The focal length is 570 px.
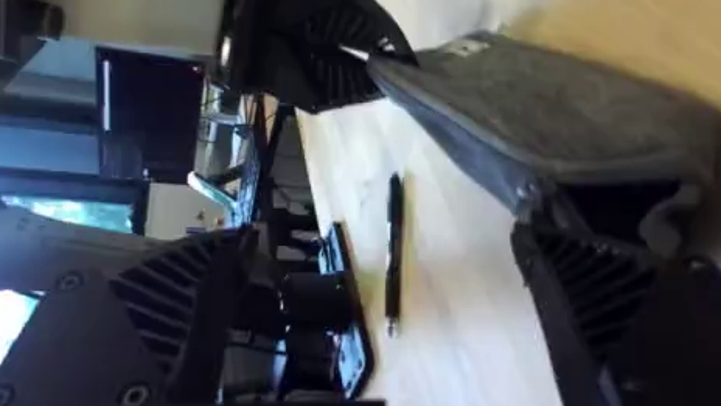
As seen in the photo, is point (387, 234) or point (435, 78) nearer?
point (435, 78)

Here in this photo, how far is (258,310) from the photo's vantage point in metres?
0.59

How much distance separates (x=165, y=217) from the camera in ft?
10.39

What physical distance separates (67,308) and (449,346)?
32.6 centimetres

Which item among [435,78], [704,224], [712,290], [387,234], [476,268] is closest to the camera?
[712,290]

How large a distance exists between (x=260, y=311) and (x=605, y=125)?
45.4cm

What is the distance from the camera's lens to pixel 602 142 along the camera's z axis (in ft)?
0.67

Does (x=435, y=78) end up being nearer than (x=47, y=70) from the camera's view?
Yes

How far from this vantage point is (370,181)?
61.0 centimetres

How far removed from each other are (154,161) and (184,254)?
95.69 inches

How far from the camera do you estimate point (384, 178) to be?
572mm

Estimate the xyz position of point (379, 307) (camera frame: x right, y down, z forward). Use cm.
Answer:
(1.9, 10.0, 55.2)

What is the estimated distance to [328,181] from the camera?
0.76 metres

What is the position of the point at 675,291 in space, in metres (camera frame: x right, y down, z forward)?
(0.072, 0.020, 0.129)

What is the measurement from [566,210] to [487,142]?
4.2 centimetres

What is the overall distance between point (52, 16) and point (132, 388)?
0.27 meters

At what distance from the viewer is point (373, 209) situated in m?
0.59

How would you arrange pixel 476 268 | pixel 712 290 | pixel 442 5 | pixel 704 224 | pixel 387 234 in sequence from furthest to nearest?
pixel 387 234, pixel 442 5, pixel 476 268, pixel 704 224, pixel 712 290

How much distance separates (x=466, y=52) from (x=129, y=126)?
2.20 meters

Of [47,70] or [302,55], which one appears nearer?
[302,55]

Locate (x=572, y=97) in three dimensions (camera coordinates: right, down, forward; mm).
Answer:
(87, -44, 231)

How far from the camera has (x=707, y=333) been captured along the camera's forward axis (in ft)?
0.38

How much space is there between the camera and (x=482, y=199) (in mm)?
395
